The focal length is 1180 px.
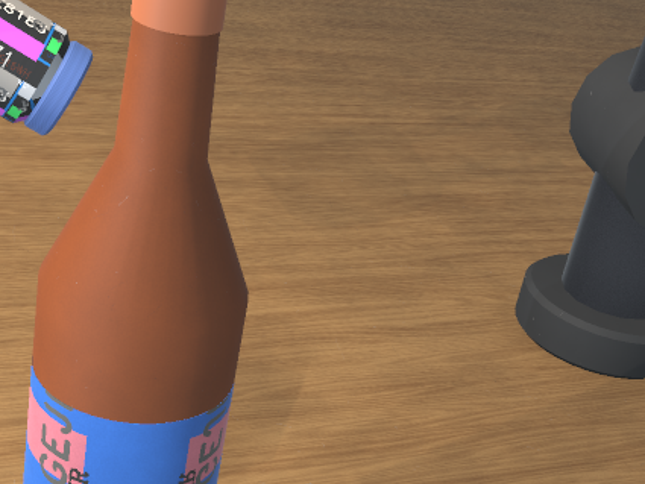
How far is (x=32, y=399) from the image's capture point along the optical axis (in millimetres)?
435

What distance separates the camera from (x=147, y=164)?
1.294 feet

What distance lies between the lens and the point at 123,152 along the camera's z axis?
398 millimetres

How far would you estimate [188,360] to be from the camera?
409 millimetres

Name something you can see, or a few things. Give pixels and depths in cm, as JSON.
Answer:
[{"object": "bottle", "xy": [132, 377], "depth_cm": 40.5}]

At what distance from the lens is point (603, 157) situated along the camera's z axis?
30.75 inches

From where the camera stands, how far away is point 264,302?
0.816 m

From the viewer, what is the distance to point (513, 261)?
37.34 inches

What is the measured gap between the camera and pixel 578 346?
0.804 metres
